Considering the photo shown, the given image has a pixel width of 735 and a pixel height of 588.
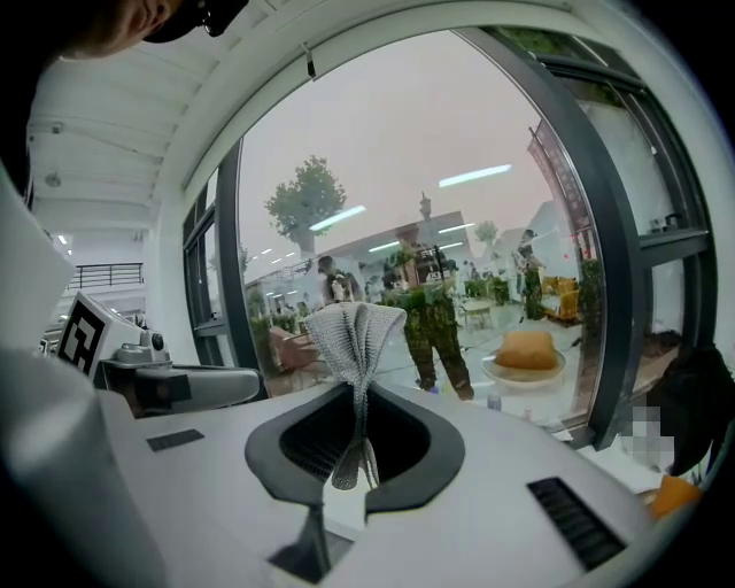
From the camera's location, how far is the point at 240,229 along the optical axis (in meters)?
0.958

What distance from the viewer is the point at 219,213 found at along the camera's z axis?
0.828 meters

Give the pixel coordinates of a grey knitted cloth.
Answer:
(354, 334)

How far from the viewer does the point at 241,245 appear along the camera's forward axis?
0.953 m

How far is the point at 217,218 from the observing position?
0.821m

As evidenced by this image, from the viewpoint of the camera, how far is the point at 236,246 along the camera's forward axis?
91.5cm
